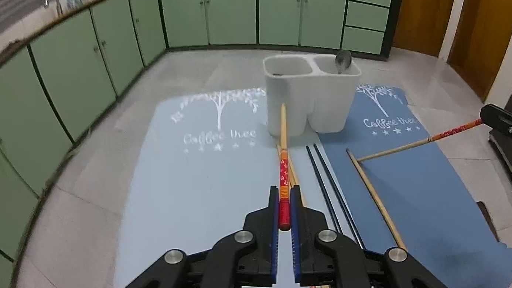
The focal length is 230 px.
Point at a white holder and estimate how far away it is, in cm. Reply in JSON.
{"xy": [307, 82], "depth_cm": 32.4}
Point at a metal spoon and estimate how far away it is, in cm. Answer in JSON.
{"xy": [344, 56], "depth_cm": 36.6}
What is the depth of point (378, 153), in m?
0.37
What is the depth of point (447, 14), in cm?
187.5
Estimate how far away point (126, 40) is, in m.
1.31
